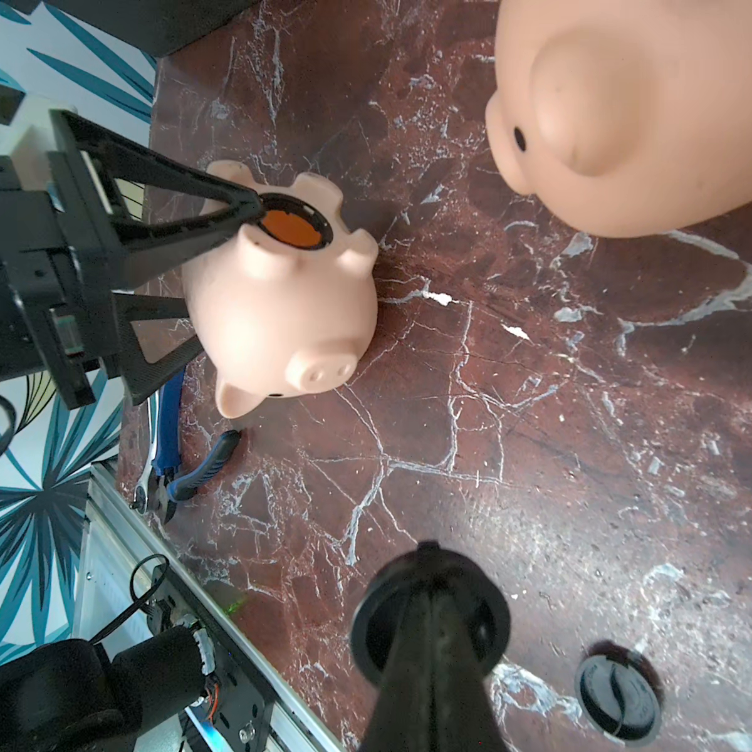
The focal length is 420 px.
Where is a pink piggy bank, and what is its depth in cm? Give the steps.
Location: (282, 291)
Endpoints: (184, 289), (374, 291)
Span in pixels = √((374 − 184)² + (291 − 289)²) = 190 px
Actual span ≈ 9.9 cm
Distance = focal length × actual span ÷ span in pixels = 420 × 9.9 ÷ 190 = 21.9 cm
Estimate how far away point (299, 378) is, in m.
0.226
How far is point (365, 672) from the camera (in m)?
0.091
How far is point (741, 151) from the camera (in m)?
0.109
